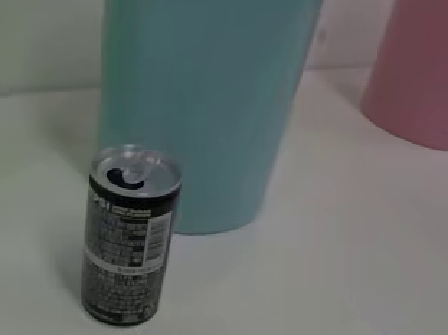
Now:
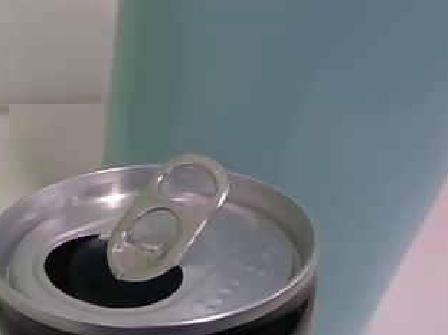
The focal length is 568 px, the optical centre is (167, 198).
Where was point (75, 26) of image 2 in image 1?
[85, 31]
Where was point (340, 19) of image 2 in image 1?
[202, 27]
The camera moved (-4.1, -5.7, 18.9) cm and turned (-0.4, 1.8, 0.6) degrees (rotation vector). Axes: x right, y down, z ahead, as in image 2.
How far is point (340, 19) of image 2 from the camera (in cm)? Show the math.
Match in image 1: (202, 27)
Lens distortion: small
Corrected for the turn = (202, 27) rotated by (0.4, -1.8, -0.6) degrees = (182, 23)
Parallax in x = 182 - 340 = -158 px
Pixels from centre = 182 - 167 = 15 px
Depth = (focal length × move right - pixels from centre × move ahead) / parallax = (568 × (-4.1) - 15 × 18.9) / (-158) = (-2328.8 - 283.5) / (-158) = -2612.3 / (-158) = 16.5 cm
